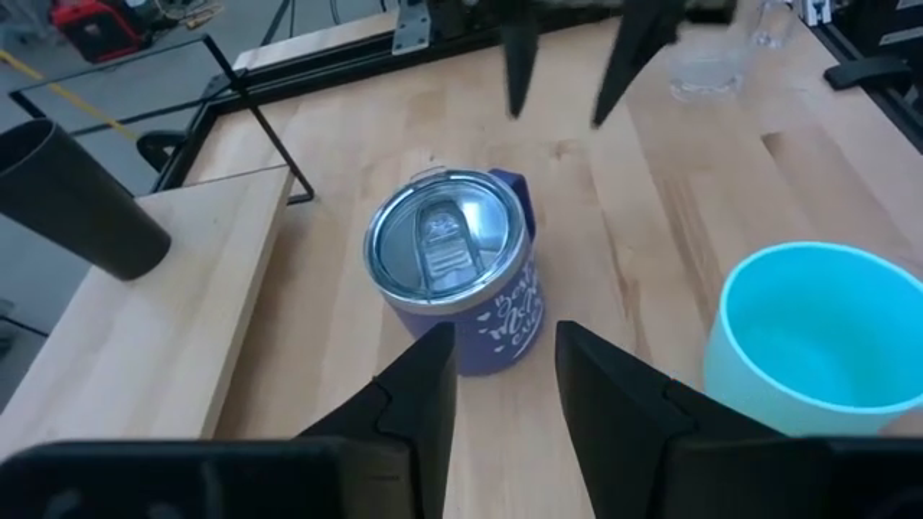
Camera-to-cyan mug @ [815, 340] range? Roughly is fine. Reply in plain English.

Roughly 27 centimetres from the viewpoint.

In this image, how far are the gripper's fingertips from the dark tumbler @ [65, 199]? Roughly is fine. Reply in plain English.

Close to 40 centimetres.

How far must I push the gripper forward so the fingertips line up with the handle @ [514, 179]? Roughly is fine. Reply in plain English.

22 centimetres in the pointing direction.

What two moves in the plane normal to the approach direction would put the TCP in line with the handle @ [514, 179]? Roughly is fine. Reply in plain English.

Go 2 centimetres to the right and 0 centimetres up.

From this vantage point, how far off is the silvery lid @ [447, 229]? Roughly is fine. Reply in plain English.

I'd say 28 centimetres.

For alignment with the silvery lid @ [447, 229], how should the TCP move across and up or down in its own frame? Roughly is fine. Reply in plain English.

To center the silvery lid @ [447, 229] on the tool axis, the gripper moves 2 centimetres to the left and 2 centimetres down.

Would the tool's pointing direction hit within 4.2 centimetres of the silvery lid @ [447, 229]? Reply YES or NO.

YES

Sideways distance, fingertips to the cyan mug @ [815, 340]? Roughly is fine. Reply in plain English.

For the cyan mug @ [815, 340]: 19 centimetres to the right.

